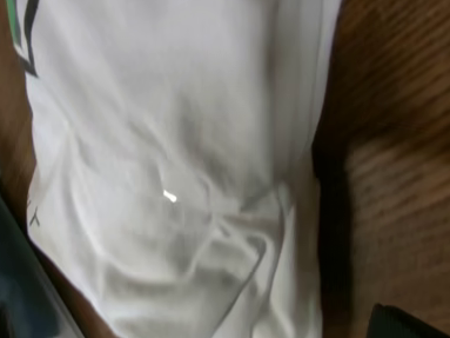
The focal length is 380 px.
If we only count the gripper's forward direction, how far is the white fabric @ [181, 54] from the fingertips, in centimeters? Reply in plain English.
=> The remaining forward travel before the fingers are even with the white fabric @ [181, 54] is 3.7 cm.
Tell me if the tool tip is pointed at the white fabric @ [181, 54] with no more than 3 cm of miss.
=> No
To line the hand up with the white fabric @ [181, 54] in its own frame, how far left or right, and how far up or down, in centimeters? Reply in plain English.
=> The alignment correction needed for the white fabric @ [181, 54] in gripper coordinates is 0.5 cm to the left and 5.9 cm up.
